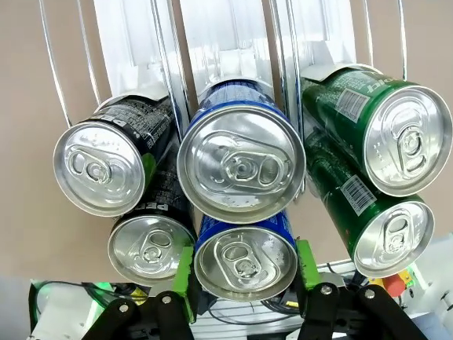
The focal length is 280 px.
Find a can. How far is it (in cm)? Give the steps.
Pixel: (241, 170)
Edge pixels: (187, 195), (286, 117)
Size in pixels = √((286 − 187)² + (195 − 117)²) = 126 px
Actual size ≈ 5.0 cm
Depth = focal length × actual size ÷ size in pixels = 280 × 5.0 ÷ 126 = 11.1 cm
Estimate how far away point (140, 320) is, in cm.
10.0
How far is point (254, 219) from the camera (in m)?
0.121
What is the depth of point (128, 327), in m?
0.096
